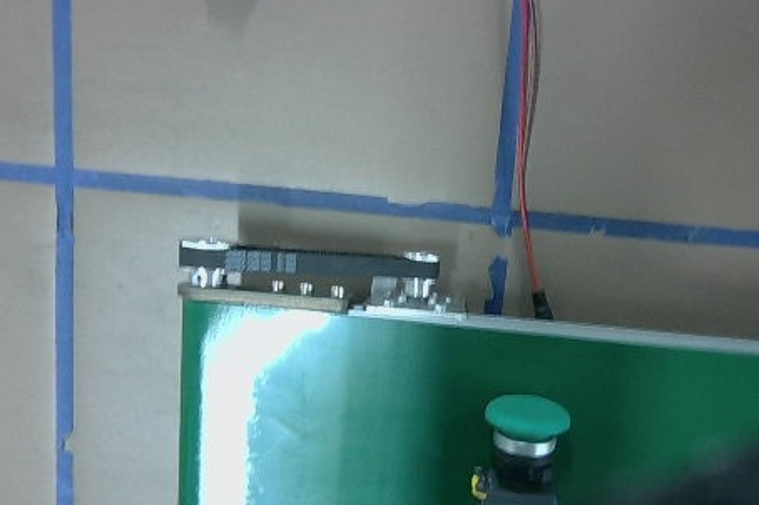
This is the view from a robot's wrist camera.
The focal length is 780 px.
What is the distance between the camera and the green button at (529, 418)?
13.9 in

